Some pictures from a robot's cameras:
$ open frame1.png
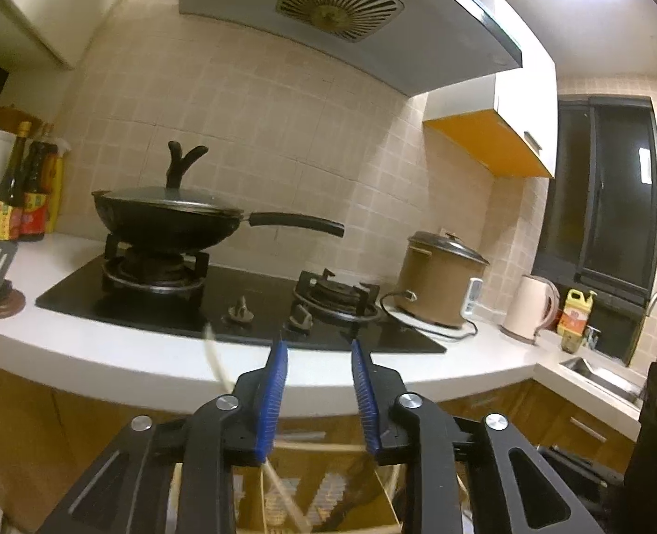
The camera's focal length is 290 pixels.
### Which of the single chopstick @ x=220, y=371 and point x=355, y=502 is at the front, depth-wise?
Point x=355, y=502

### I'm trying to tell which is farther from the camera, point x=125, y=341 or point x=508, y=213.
Point x=508, y=213

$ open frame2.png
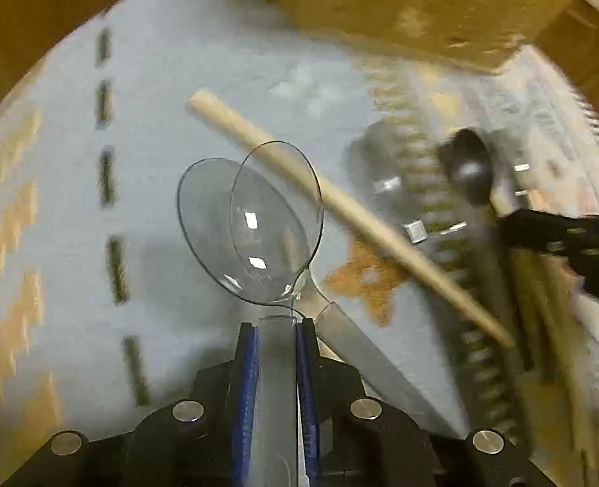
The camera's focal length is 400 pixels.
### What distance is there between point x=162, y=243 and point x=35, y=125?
8.2 centimetres

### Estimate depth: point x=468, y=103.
23.7 centimetres

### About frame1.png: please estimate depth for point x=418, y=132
98.9 centimetres

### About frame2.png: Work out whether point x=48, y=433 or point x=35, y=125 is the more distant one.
Point x=35, y=125

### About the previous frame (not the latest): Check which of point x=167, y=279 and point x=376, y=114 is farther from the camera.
Point x=376, y=114

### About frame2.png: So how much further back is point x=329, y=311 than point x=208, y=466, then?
8.2 centimetres

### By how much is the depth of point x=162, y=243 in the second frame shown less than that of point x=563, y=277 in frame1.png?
93.7 centimetres

